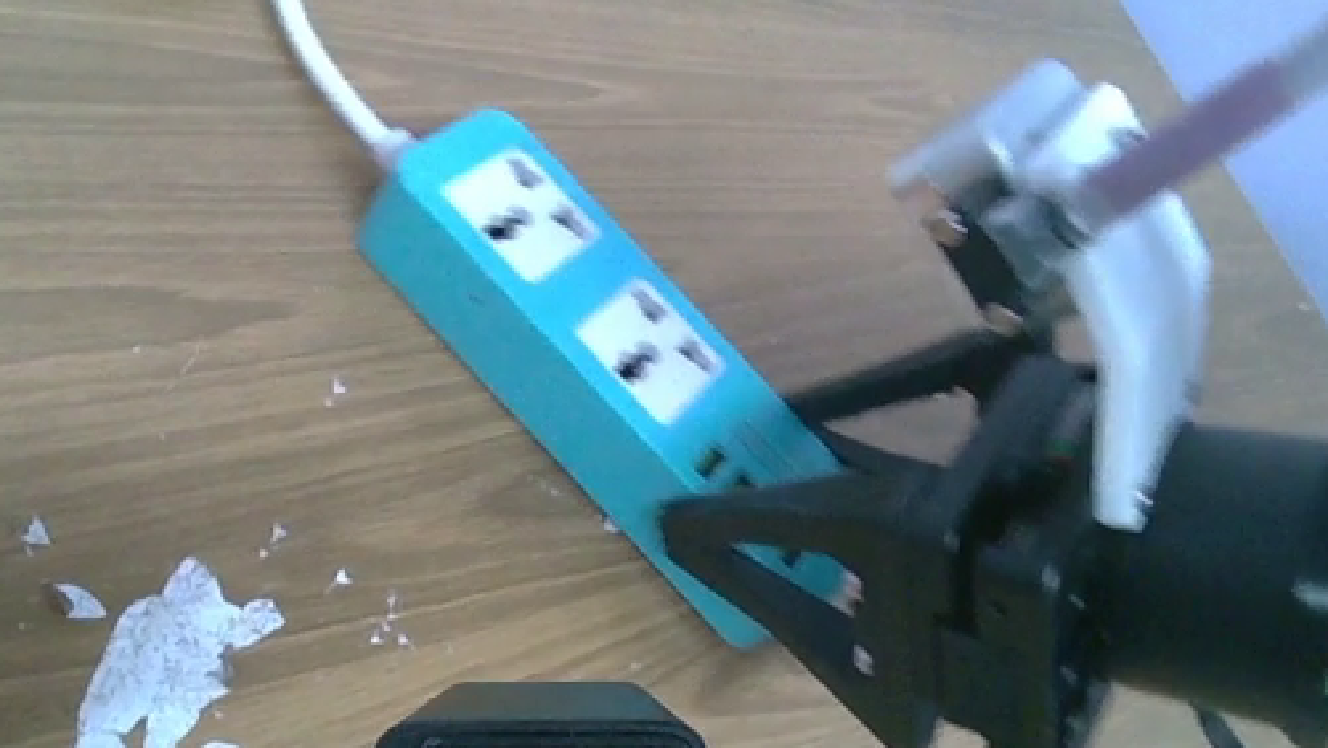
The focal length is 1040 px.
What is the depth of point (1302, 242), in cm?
59.8
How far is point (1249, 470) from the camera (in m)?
0.191
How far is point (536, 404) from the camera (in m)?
0.273
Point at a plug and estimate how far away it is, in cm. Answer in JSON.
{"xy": [544, 295], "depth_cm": 26.2}
